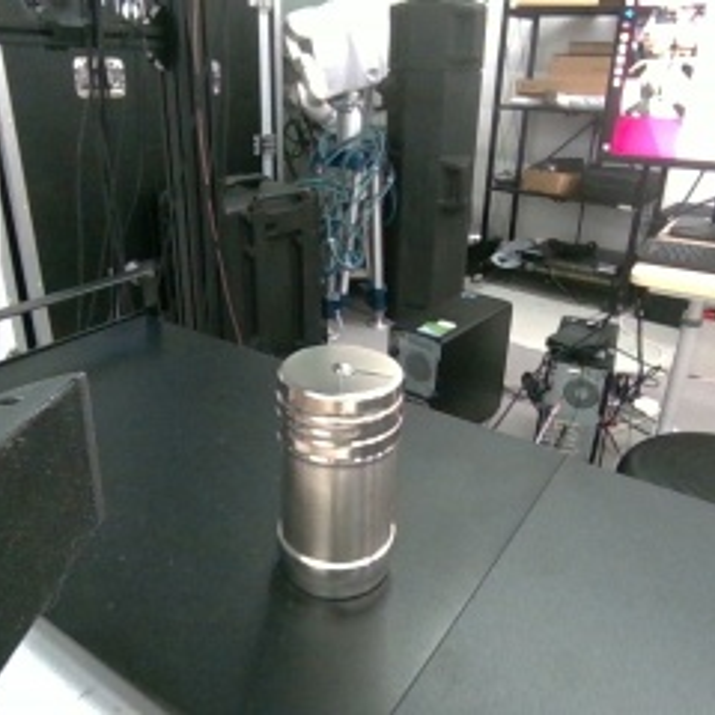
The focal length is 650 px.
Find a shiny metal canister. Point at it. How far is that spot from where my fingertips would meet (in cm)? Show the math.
Where the fingertips would meet: pixel (402, 393), depth ≈ 11.2 cm
Shiny metal canister: pixel (341, 394), depth ≈ 19.1 cm
Forward = object depth − fingertip depth = 19.1 − 11.2 = 7.9 cm
Right of the fingertips ≈ -1.2 cm
Down from the fingertips ≈ 0.5 cm
Straight-line distance = √(forward² + right² + down²) = √(7.9² + (-1.2)² + 0.5²) = 8.0 cm
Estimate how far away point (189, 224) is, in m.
1.39
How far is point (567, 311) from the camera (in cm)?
279.7
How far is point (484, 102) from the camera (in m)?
3.02
